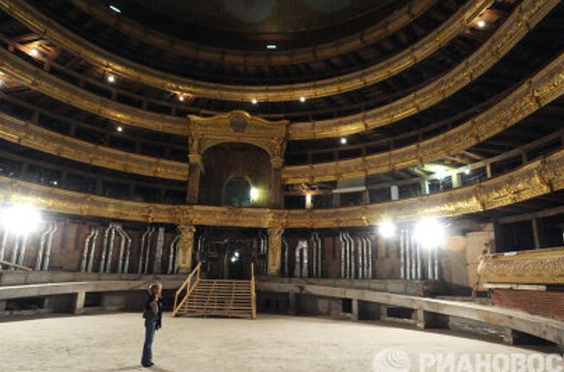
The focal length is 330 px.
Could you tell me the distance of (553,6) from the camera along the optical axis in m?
9.40

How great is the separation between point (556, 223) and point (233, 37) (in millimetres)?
21515

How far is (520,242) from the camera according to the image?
14.6 metres

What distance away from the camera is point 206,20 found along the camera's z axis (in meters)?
23.1

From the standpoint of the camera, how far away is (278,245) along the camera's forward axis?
1943 centimetres

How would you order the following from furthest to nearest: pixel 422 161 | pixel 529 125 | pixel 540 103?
pixel 422 161, pixel 529 125, pixel 540 103

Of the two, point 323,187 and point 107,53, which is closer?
point 107,53

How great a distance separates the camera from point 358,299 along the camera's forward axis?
14.7m

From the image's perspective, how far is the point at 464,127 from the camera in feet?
47.4

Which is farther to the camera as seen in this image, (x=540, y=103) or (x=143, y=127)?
(x=143, y=127)

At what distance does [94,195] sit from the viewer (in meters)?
17.0

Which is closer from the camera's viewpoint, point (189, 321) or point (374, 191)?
point (189, 321)

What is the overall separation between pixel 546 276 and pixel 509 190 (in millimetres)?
3656

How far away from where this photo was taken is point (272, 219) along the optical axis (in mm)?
19449

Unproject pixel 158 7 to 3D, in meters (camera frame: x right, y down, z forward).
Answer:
(-8.10, -11.75, 21.96)

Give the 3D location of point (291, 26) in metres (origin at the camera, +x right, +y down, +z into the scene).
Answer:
(0.68, -11.06, 23.04)

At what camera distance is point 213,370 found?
5861 millimetres

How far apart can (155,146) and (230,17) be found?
10.3 m

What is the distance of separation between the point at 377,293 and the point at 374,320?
61.5 inches

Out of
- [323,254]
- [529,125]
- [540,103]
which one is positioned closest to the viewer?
[540,103]

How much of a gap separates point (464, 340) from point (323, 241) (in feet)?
38.6

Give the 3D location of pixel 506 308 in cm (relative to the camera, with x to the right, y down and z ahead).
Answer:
(696, 381, 1028)

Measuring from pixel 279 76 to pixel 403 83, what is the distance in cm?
853
